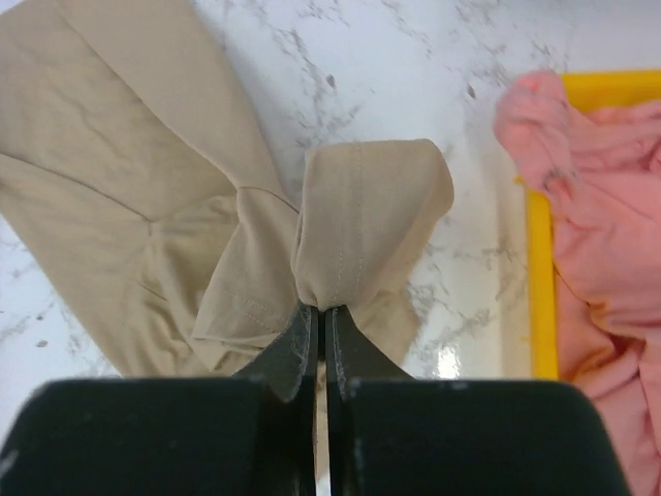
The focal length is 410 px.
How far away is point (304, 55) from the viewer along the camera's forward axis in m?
0.392

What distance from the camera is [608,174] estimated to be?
11.57 inches

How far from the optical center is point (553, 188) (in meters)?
0.264

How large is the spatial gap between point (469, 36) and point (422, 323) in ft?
0.864

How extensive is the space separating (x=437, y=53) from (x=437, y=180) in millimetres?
285

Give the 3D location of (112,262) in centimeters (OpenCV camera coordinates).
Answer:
(-20.6, 1.3, 38.2)

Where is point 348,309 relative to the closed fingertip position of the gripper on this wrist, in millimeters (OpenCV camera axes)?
(8, -1, -20)

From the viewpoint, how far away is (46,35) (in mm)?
452

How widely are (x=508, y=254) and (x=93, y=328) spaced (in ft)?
1.222

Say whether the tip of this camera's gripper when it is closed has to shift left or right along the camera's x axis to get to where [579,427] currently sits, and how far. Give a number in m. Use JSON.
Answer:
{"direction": "right", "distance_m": 0.022}

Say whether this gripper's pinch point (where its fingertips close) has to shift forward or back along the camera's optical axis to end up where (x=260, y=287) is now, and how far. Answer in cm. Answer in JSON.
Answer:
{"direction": "forward", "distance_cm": 10.2}

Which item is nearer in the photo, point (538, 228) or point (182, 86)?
point (538, 228)

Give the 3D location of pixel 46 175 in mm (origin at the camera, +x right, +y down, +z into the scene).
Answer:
(-292, -77, 414)

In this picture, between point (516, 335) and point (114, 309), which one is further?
point (114, 309)

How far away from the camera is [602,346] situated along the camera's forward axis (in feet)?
0.906

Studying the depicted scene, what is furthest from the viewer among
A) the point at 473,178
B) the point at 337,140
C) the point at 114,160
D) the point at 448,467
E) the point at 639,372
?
the point at 114,160

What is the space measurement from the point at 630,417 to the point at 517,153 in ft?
0.608

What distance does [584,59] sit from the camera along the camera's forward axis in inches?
13.55

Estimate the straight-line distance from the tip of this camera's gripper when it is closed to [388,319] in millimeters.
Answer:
172

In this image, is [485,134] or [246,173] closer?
[246,173]

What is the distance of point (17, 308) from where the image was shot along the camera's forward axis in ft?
1.279

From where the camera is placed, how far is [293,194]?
36.4cm

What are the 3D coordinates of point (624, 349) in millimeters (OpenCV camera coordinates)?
(200, 68, 270)

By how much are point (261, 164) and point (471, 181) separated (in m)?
0.175

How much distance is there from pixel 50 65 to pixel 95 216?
195mm

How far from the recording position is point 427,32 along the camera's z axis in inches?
14.75

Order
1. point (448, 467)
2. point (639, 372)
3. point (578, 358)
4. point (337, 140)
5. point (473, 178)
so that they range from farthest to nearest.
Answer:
point (337, 140), point (473, 178), point (578, 358), point (639, 372), point (448, 467)
